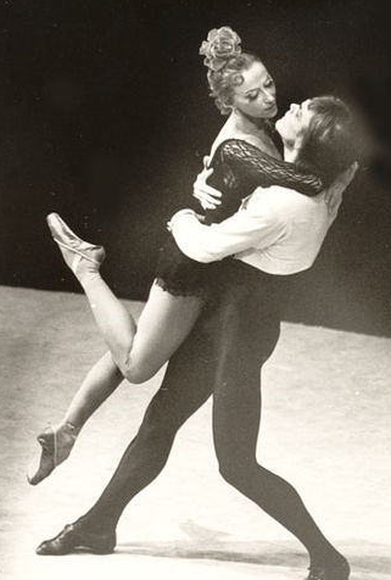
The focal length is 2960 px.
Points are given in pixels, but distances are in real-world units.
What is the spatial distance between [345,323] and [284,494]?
4.19m

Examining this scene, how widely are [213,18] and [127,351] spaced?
2583mm

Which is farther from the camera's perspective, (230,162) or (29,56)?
(29,56)

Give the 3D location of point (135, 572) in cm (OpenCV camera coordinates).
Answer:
(-21, 97, 1019)

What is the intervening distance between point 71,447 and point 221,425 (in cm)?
64

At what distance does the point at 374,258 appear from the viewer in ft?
43.8

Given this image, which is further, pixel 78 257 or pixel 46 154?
pixel 46 154

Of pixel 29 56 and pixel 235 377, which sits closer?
pixel 235 377

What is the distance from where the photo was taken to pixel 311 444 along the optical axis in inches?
465

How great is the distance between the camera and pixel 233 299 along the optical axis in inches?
388

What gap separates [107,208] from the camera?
37.2 ft

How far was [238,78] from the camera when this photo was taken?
985 cm

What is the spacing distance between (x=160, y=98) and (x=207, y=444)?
161 centimetres

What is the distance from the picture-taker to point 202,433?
38.9 feet

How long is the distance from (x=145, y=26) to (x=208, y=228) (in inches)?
106

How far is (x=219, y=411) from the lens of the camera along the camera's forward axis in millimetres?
9905

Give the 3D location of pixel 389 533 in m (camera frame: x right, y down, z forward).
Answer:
(0.70, 0.88, 10.75)

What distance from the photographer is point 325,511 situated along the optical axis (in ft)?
35.8

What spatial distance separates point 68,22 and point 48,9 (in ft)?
0.33

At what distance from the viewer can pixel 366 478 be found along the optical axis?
37.5 feet

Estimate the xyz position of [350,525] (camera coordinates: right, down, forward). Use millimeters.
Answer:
(564, 859, 10783)
